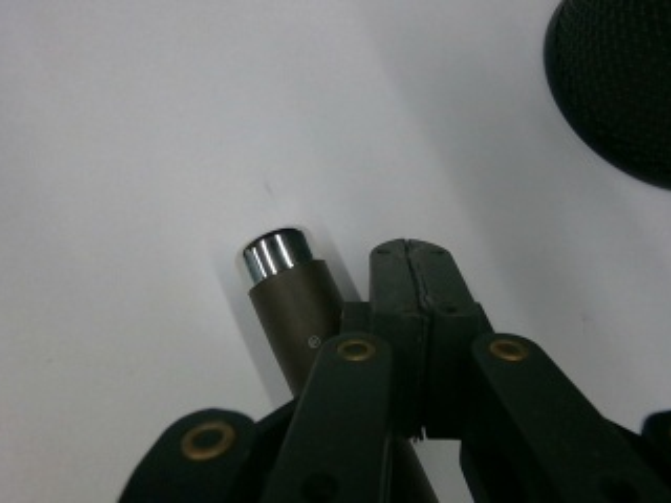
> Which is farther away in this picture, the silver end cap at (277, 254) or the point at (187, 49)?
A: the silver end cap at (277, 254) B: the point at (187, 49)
B
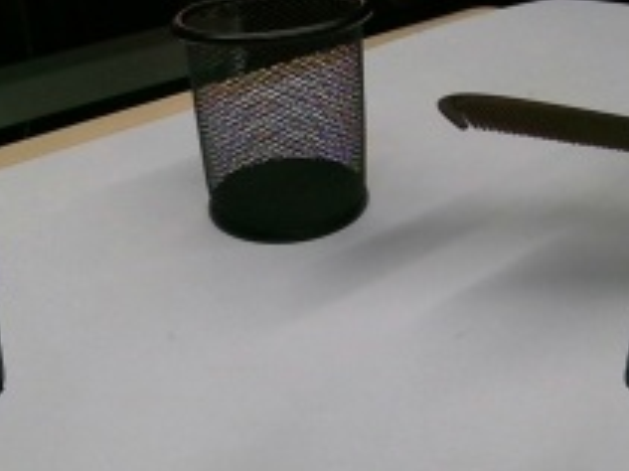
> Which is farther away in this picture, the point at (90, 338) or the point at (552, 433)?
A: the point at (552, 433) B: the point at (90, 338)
B
